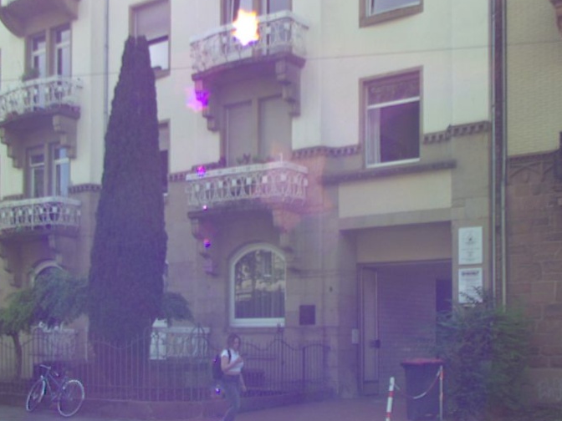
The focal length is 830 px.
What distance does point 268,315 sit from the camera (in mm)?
21150

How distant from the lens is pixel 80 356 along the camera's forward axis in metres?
23.6

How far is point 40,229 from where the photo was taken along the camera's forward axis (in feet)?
86.7

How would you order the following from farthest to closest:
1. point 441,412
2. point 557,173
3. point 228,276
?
1. point 228,276
2. point 557,173
3. point 441,412

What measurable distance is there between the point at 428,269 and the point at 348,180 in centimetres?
400

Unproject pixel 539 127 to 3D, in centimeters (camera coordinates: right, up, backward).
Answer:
(519, 158, -1780)

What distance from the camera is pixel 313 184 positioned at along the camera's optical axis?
65.9ft

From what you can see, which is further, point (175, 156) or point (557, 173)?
point (175, 156)

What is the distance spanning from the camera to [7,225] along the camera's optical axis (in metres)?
24.5

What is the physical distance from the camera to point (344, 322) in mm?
19599

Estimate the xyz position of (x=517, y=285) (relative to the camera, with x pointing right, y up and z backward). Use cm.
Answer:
(480, -152, -1756)

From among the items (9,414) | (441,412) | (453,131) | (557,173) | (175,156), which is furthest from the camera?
(175,156)

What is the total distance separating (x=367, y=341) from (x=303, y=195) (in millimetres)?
3794

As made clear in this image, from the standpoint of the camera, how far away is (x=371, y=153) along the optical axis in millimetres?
20501

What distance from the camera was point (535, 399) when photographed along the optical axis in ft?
55.8

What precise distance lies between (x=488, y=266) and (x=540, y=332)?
1664 mm

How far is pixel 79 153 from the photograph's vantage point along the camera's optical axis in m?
24.6

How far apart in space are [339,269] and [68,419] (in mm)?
7410

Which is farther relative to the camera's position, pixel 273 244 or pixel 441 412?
pixel 273 244

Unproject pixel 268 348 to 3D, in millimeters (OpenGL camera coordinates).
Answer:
(-265, -2793, -17189)

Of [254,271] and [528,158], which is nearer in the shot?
[528,158]

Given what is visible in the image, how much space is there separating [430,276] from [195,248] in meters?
6.74

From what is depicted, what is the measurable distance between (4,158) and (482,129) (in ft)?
52.4
